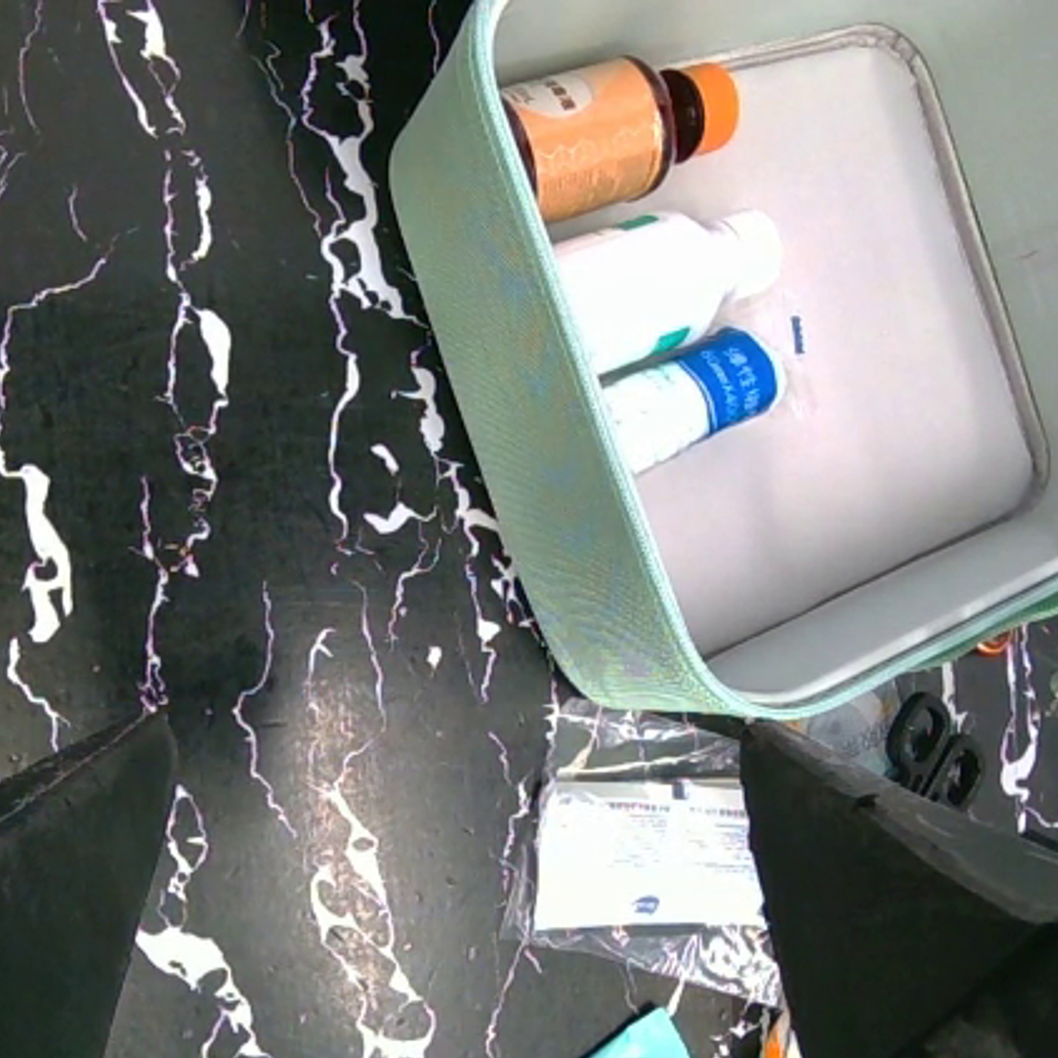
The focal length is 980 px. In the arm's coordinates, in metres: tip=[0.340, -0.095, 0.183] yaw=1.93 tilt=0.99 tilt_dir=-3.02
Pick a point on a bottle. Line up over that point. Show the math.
Bottle: at (600, 131)
Going straight down, the gripper lands at: (270, 710)
Gap right in the image ≈ 0.086 m
Gap up in the image ≈ 0.180 m
Image right, in the arm's axes = (cos(yaw), sin(yaw)) = (cos(1.93), sin(1.93)) = (-0.352, 0.936)
Image up, in the arm's axes = (-sin(yaw), cos(yaw)) = (-0.936, -0.352)
Move = gap right * image right + gap up * image up = 0.086 * (-0.352, 0.936) + 0.180 * (-0.936, -0.352) = (-0.199, 0.017) m
Target = tip + move = (0.340, -0.095) + (-0.199, 0.017) = (0.141, -0.078) m
Distance to move = sqrt((-0.199)^2 + 0.017^2) = 0.200 m
Lined up already (within 0.02 m)? 0.200 >= 0.02, so no
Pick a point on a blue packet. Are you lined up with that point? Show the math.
Blue packet: at (645, 1051)
Going straight down, the gripper lands at: (270, 710)
Gap right in the image ≈ 0.135 m
Gap up in the image ≈ -0.120 m
Image right, in the arm's axes = (cos(yaw), sin(yaw)) = (cos(1.93), sin(1.93)) = (-0.352, 0.936)
Image up, in the arm's axes = (-sin(yaw), cos(yaw)) = (-0.936, -0.352)
Move = gap right * image right + gap up * image up = 0.135 * (-0.352, 0.936) + (-0.120) * (-0.936, -0.352) = (0.065, 0.169) m
Target = tip + move = (0.340, -0.095) + (0.065, 0.169) = (0.405, 0.074) m
Distance to move = sqrt(0.065^2 + 0.169^2) = 0.181 m
Lined up (within 0.02 m)? 0.181 >= 0.02, so no
